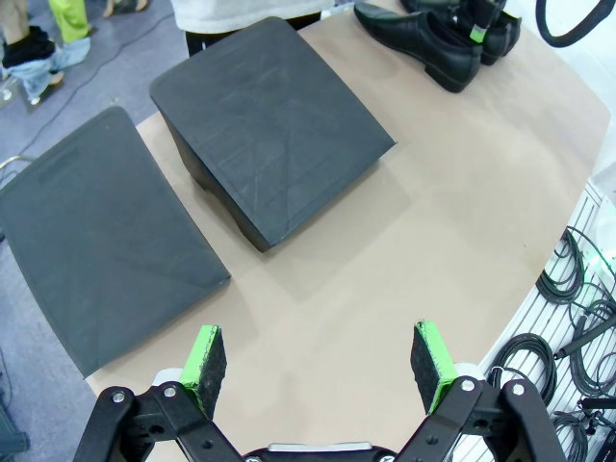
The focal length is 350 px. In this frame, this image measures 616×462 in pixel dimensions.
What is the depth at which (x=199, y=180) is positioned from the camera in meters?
0.441

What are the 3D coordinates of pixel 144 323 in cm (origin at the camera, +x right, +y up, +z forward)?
(-17.3, -9.6, 33.6)

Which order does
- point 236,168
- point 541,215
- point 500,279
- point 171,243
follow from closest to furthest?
point 171,243 → point 236,168 → point 500,279 → point 541,215

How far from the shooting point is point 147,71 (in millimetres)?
1614

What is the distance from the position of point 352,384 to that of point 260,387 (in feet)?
0.365

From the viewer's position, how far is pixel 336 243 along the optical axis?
0.448 metres

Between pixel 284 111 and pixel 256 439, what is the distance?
1.303 ft

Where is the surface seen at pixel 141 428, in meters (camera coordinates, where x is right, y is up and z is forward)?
(-0.051, -0.060, 0.087)

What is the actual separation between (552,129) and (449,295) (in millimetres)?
446

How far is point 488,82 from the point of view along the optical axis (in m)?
0.579

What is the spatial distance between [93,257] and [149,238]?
0.069 meters

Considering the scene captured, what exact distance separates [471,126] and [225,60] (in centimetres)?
41.1

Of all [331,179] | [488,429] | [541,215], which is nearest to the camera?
[488,429]

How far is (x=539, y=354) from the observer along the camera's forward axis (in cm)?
55.6

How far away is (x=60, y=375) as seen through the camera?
1102mm

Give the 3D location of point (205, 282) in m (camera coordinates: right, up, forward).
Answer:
(-0.108, -0.052, 0.356)

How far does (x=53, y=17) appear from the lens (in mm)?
1742

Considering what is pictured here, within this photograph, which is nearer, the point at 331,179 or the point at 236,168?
the point at 236,168

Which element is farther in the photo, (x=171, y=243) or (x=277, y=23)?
(x=277, y=23)

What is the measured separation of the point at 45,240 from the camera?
1.034ft

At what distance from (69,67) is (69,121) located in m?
0.477

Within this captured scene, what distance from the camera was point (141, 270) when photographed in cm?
34.2

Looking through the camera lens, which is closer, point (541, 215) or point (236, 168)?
point (236, 168)
